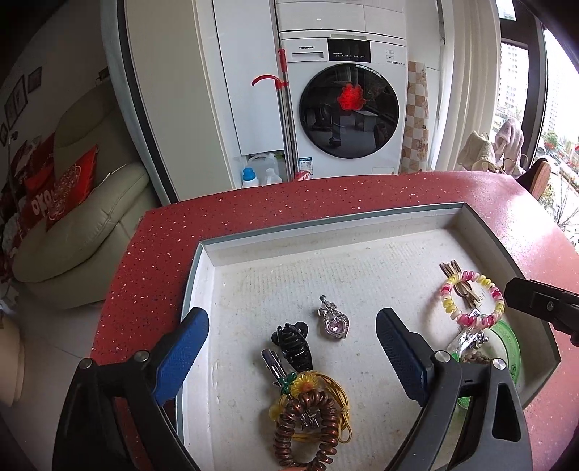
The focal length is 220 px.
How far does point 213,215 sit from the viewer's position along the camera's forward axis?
285mm

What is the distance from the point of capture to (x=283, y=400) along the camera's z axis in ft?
0.38

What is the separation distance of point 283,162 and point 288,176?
0.12 meters

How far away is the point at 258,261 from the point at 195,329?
4.86 inches

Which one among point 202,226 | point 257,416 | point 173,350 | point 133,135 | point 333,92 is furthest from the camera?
point 333,92

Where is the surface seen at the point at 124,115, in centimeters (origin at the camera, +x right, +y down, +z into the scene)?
(-64.6, -51.1, 56.4)

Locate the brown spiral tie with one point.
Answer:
[308,424]

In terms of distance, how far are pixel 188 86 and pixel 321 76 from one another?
56.9 centimetres

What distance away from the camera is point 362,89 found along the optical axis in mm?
806

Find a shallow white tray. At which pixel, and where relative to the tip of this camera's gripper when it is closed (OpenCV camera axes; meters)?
(203, 275), offset (-0.078, -0.010, 0.056)

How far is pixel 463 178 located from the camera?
0.30 meters

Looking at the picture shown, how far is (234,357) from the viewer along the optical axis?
15.2 centimetres

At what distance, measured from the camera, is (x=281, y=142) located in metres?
1.04

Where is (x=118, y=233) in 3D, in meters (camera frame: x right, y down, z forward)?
(-0.582, -0.049, 0.581)

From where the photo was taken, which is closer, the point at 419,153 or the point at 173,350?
the point at 173,350

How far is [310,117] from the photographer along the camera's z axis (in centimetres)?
91.3

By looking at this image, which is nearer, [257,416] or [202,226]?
[257,416]

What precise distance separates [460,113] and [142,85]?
1.36 metres

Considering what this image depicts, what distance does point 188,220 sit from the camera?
28.5 centimetres

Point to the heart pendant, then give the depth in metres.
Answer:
(335,321), 0.156 metres
